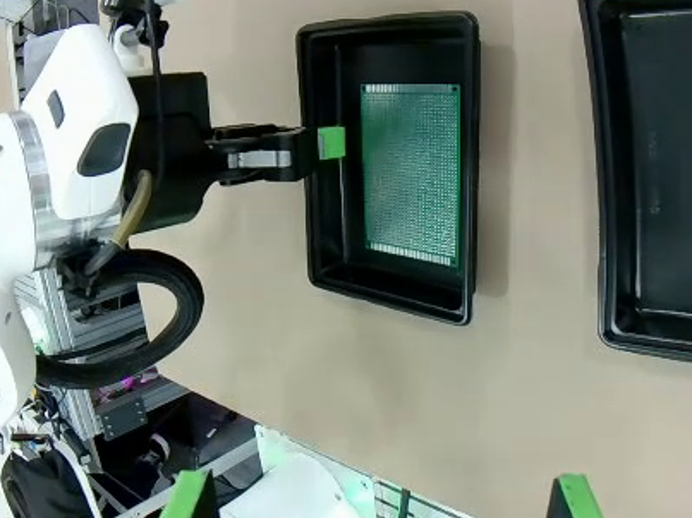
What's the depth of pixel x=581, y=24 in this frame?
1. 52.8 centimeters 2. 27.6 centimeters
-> 2. 27.6 centimeters
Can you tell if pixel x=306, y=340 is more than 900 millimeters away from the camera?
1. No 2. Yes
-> 1. No
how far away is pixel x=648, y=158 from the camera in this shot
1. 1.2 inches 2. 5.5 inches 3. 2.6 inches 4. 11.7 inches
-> 4. 11.7 inches
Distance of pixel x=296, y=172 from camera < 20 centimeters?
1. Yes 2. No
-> 2. No
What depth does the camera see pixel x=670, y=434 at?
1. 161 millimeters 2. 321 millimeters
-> 2. 321 millimeters
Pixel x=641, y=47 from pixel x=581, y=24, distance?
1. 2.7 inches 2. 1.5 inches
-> 2. 1.5 inches
